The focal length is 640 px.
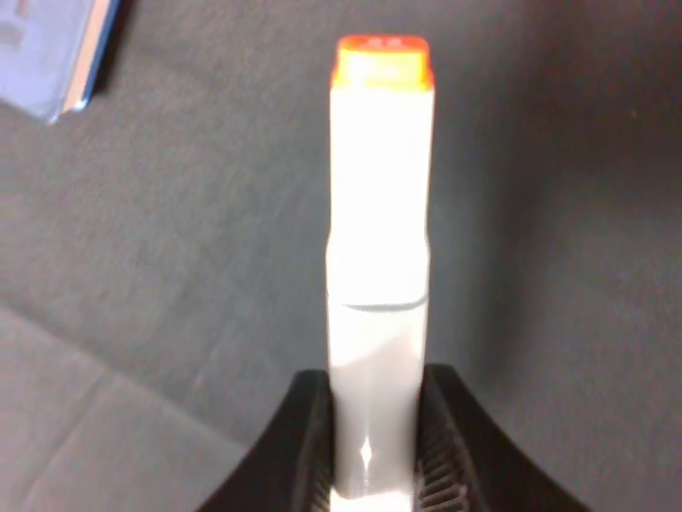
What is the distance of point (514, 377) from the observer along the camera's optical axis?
218 millimetres

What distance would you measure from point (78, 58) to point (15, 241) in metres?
0.074

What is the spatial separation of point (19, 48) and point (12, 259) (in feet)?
0.264

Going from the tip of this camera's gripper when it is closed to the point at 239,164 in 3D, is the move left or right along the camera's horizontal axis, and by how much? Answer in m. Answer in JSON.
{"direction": "left", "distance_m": 0.036}

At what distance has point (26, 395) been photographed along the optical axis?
0.248 m

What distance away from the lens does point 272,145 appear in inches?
7.70

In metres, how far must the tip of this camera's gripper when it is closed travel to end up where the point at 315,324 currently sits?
0.097

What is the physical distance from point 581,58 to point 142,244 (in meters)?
0.145

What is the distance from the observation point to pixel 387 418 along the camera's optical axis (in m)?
0.103

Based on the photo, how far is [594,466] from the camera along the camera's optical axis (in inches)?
8.99

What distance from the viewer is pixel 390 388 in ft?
0.330

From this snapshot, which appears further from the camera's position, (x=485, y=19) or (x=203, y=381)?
(x=203, y=381)

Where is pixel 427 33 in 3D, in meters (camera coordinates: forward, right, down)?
(0.177, 0.022, -0.061)

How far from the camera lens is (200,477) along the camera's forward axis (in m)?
0.087

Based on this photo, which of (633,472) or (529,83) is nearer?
(529,83)

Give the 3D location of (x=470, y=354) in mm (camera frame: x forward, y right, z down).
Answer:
(217, 42, 32)

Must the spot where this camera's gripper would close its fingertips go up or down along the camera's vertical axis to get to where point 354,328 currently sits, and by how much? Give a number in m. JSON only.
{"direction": "up", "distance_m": 0.020}

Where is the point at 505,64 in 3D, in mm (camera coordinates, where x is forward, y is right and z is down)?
(178, 43, -53)

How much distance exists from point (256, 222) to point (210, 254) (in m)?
0.020

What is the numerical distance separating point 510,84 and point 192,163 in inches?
3.84

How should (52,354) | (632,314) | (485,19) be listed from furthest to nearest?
(52,354), (632,314), (485,19)

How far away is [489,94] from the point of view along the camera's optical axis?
181 millimetres

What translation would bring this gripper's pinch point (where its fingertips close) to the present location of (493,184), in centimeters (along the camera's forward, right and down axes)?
(6.8, 4.0, -5.2)

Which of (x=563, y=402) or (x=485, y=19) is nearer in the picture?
(x=485, y=19)

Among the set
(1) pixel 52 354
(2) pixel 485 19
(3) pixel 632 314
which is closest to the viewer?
(2) pixel 485 19

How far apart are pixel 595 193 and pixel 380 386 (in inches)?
4.64

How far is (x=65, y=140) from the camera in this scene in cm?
20.3
